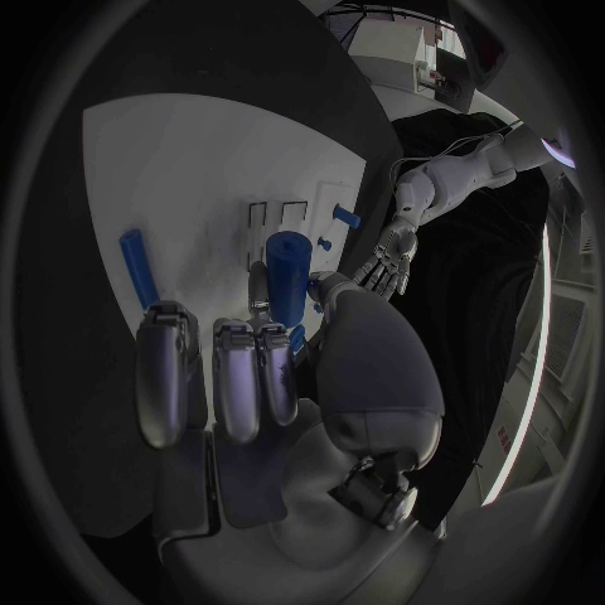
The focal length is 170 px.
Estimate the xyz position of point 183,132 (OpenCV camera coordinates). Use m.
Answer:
(-0.075, -0.088, 0.075)

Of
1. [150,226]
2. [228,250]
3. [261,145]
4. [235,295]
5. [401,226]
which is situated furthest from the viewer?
[401,226]

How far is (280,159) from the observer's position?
5.75 inches

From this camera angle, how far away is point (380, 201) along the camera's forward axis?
47.2 centimetres

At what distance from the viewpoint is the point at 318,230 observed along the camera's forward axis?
248 mm

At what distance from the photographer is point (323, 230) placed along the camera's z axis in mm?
261

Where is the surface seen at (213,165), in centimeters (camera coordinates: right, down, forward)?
(-6.3, -8.2, 10.3)

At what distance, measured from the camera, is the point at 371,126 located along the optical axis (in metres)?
0.242

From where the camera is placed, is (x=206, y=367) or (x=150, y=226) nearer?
(x=150, y=226)

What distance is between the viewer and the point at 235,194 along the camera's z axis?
0.423ft

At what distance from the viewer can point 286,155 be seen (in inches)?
5.87

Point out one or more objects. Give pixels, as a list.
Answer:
- short blue cylinder (288,269)

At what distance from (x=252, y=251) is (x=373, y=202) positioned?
41.3cm

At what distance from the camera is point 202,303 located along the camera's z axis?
0.151 m

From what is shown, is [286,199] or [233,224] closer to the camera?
[233,224]

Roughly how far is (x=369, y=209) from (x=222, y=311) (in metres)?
0.434

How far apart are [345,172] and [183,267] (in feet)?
0.855

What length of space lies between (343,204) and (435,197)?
269mm
